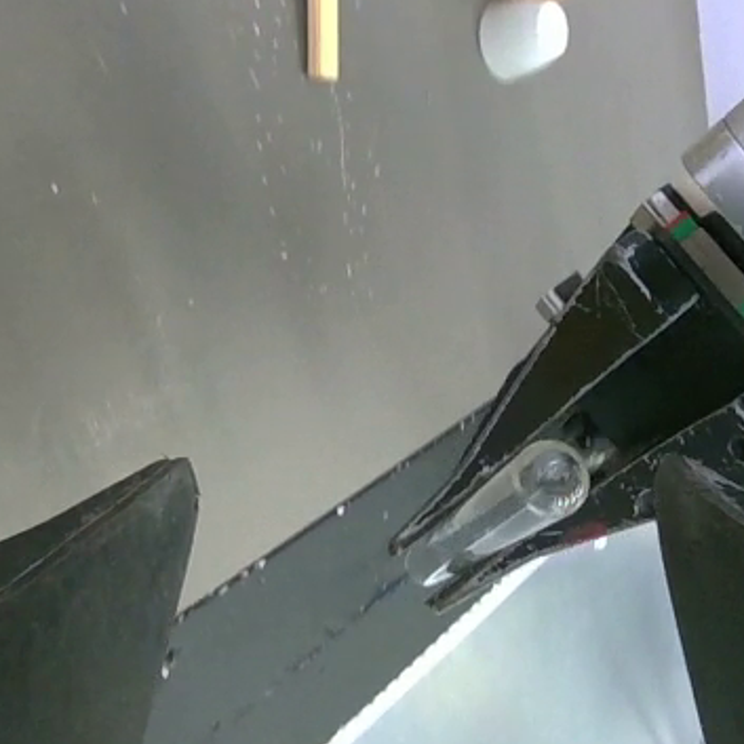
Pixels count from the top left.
Q1. how far is the wooden stick off the gripper centerline, left or right?
A1. Left 5.0 centimetres.

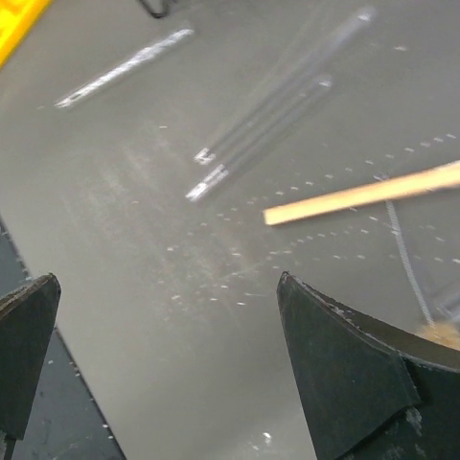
Q2. how far is the wooden stick off the gripper centerline, left or right?
A2. Right 19.3 centimetres.

